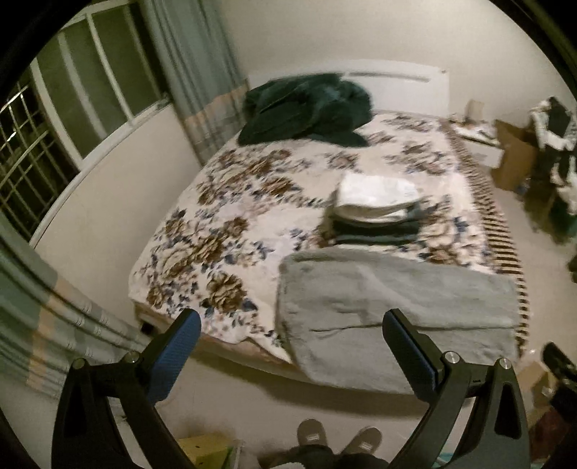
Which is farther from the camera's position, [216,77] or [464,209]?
[216,77]

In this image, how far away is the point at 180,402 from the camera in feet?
3.363

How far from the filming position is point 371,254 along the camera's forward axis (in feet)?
2.400

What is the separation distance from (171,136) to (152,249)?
3.345 feet

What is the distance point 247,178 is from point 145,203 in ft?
2.729

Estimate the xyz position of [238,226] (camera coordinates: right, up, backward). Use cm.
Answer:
(-23.3, 9.1, -100.0)

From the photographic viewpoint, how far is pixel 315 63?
1602 mm

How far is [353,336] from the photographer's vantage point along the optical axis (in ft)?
2.087

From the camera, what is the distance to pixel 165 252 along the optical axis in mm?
983

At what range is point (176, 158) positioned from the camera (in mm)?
1554

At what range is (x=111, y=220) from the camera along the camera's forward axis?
112.3 centimetres

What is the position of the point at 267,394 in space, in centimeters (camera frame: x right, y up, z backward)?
(-11.9, -81.8, -102.9)

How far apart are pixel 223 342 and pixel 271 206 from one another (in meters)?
0.648

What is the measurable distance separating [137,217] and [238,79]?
1.754 m

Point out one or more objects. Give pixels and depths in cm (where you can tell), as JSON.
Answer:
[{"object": "floral bedspread", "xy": [224, 224], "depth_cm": 102.8}, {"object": "curtain", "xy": [47, 324]}]

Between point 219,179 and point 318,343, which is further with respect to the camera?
point 219,179

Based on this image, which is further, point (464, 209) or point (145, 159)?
point (145, 159)

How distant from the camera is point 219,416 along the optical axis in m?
0.960
